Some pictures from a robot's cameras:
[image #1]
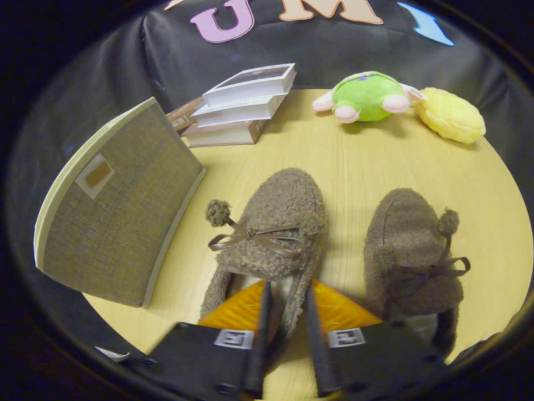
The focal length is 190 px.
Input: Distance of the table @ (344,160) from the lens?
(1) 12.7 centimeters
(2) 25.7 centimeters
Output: 2
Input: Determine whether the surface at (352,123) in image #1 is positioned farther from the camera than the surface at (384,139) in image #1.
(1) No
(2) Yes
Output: 2
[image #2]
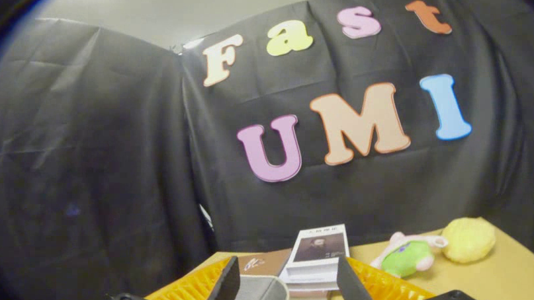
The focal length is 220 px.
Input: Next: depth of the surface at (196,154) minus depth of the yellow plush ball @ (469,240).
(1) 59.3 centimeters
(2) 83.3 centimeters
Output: 2
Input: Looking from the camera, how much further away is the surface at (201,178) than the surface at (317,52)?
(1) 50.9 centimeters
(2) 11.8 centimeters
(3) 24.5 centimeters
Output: 3
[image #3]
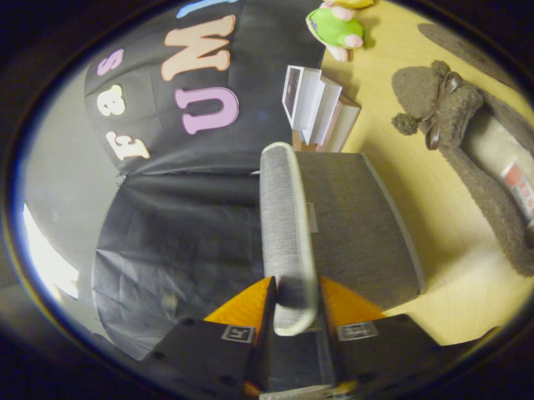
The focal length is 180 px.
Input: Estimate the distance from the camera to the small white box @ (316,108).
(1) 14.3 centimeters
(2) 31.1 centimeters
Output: 2
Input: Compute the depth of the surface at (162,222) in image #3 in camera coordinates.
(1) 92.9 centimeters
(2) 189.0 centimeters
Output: 1
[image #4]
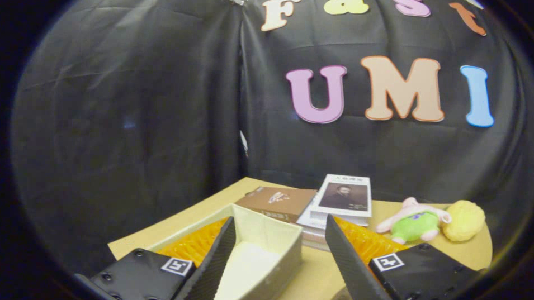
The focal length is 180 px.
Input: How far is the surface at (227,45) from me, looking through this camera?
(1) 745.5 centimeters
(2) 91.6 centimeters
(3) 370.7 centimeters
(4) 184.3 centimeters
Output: 2
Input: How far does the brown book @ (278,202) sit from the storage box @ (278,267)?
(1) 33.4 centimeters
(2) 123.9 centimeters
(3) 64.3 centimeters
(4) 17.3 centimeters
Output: 1
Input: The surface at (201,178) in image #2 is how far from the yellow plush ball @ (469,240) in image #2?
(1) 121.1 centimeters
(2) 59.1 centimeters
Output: 1
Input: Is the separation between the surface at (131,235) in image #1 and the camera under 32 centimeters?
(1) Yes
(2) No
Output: 1
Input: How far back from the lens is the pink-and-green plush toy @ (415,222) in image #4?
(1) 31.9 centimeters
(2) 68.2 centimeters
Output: 1
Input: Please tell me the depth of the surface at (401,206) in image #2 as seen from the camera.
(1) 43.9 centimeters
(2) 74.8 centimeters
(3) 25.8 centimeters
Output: 2
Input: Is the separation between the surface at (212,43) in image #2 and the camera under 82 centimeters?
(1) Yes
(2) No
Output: 2
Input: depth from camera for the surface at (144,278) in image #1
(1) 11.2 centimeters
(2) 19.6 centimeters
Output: 2
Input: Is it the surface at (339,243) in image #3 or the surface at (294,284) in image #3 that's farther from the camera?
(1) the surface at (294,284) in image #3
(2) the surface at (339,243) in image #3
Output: 2
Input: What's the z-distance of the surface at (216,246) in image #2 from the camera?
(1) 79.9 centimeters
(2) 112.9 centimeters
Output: 2
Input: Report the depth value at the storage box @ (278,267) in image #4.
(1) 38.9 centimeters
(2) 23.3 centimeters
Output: 2
